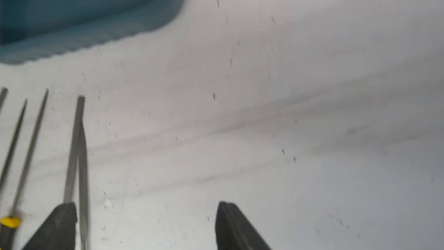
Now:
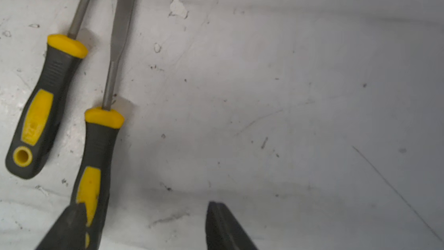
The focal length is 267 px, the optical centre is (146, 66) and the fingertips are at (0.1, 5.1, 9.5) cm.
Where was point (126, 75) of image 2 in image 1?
[91, 247]
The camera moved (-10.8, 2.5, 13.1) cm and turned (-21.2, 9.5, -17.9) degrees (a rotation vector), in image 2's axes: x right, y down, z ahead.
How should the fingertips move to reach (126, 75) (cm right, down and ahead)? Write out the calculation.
In image 1: (91, 247)
Lens distortion: small
Without the rotation = (91, 247) rotated by (21.2, -9.5, 17.9) degrees = (20, 106)
Parallax in x = 20 - 126 = -106 px
Pixels from centre = 20 - 146 = -126 px
Depth = (focal length · move right - pixels from centre · move ahead) / parallax = (267 · (-10.8) - (-126) · 13.1) / (-106) = (-2883.6 - (-1650.6)) / (-106) = -1233 / (-106) = 11.6 cm
Right of the camera = (x - centre x) · depth / focal length = (126 - 146) · 11.6 / 267 = -0.9 cm
Down from the camera = (y - centre y) · depth / focal length = (75 - 66) · 11.6 / 267 = 0.4 cm
From the fingertips = (right, down, depth) - fingertips = (-0.9, 0.4, 11.6) - (0.1, 5.1, 9.5) = (-1.0, -4.7, 2.1) cm
Is that point where the fingertips would close? no
